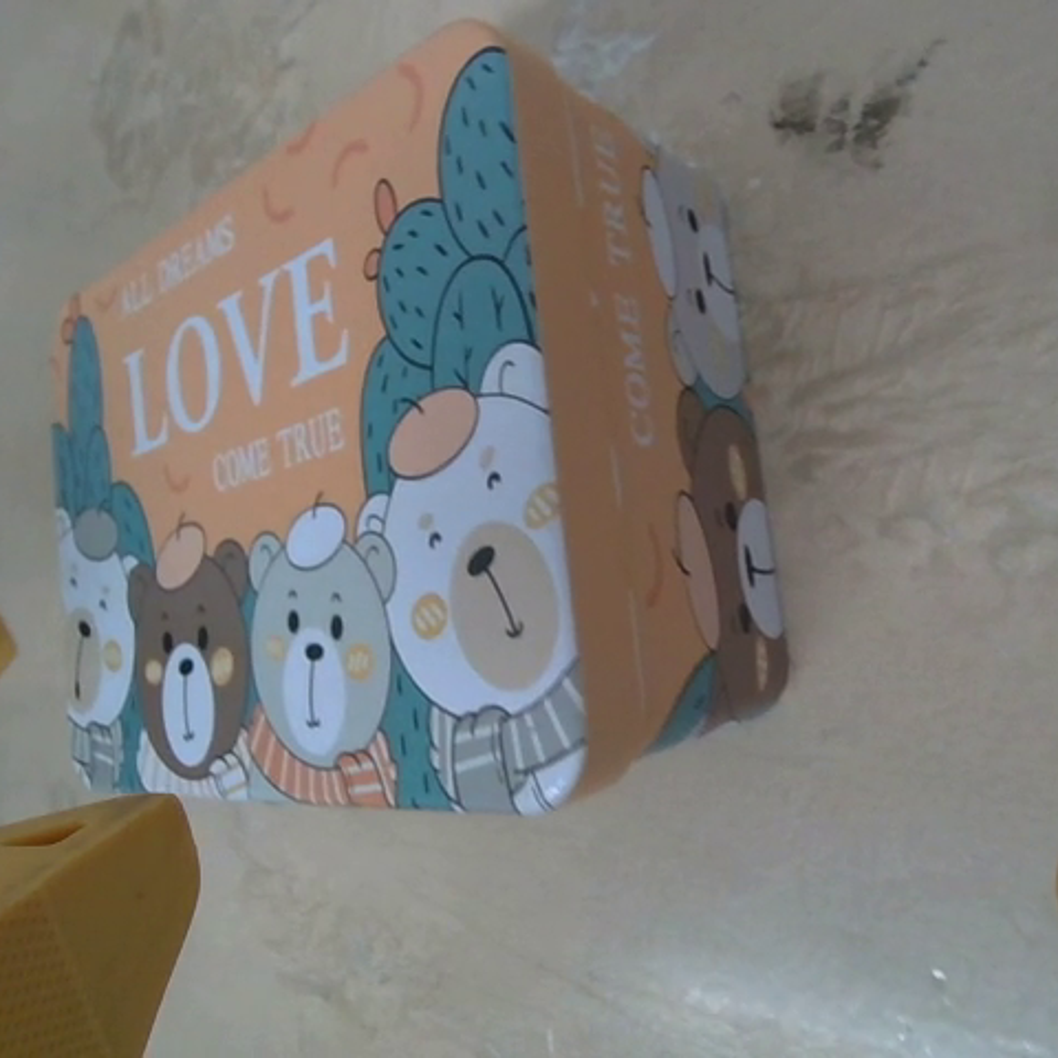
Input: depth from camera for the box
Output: It's roughly 151 mm from the lens.
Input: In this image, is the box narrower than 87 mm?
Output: nope
